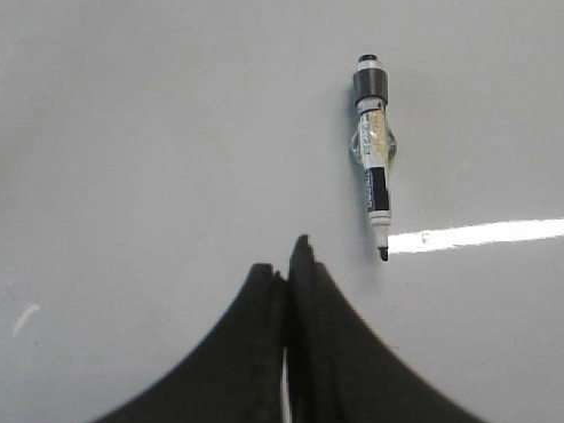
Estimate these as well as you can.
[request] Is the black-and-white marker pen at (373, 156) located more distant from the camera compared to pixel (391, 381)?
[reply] yes
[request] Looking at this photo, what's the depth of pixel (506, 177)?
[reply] approx. 0.37 meters
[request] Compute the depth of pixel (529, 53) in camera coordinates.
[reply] approx. 0.38 meters
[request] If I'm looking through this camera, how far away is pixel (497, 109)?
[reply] approx. 0.37 meters
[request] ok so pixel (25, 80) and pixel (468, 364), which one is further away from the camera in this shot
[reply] pixel (25, 80)
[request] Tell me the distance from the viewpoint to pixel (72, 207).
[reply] approx. 0.40 meters
